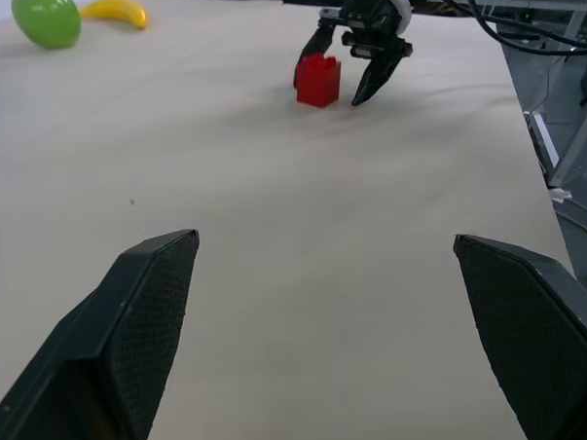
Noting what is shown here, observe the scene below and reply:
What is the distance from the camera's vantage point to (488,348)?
0.08 m

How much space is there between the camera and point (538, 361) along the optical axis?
0.07 meters

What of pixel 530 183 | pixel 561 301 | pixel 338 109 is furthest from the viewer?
pixel 338 109

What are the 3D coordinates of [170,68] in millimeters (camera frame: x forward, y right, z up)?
(470, -150, 186)

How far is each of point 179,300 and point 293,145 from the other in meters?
0.24

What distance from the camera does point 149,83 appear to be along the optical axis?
17.11 inches

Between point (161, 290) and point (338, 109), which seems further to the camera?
point (338, 109)

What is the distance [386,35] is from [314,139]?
0.425 ft

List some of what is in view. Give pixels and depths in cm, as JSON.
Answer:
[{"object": "red cube", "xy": [318, 79], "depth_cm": 36.4}]

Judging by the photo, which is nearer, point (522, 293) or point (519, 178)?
point (522, 293)

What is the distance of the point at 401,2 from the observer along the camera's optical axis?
13.45 inches

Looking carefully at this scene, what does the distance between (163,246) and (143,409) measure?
31 mm

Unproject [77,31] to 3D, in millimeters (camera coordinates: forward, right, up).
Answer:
(544, -307, 268)

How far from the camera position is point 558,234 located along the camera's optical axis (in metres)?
0.22

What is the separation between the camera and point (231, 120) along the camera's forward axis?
0.36 m

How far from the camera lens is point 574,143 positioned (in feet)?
3.95

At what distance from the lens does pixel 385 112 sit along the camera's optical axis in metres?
0.36
